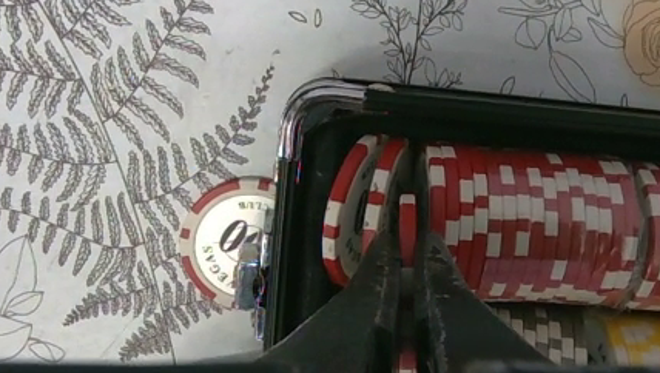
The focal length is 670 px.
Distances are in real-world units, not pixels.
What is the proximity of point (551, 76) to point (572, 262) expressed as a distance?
0.064 meters

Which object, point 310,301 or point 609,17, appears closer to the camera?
point 310,301

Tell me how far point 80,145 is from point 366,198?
0.292 feet

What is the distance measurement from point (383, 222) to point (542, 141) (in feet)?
0.158

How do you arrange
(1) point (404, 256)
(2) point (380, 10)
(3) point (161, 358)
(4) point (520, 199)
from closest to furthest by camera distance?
(1) point (404, 256), (4) point (520, 199), (2) point (380, 10), (3) point (161, 358)

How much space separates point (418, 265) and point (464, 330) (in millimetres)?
31

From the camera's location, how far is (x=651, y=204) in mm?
155

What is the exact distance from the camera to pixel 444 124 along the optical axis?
164 millimetres

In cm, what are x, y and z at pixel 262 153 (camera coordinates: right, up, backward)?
(-1.9, 1.0, -19.7)

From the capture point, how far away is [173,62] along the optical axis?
191 mm

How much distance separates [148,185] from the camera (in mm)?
199

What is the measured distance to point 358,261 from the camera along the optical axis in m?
0.158

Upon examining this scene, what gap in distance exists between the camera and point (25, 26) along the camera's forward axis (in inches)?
7.42

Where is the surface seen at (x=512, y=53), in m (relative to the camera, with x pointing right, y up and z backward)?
(0.054, 0.039, -0.190)

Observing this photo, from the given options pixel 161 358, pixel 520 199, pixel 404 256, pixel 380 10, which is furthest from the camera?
pixel 161 358

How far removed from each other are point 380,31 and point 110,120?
80 millimetres

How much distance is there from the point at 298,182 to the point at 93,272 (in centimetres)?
7.9

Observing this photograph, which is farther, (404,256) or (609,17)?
(609,17)

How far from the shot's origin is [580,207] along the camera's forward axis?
0.152m

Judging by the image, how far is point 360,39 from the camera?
189 mm

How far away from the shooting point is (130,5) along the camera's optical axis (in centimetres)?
18.7

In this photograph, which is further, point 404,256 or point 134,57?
point 134,57

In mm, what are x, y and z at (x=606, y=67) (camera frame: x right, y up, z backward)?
(83, 36, -190)
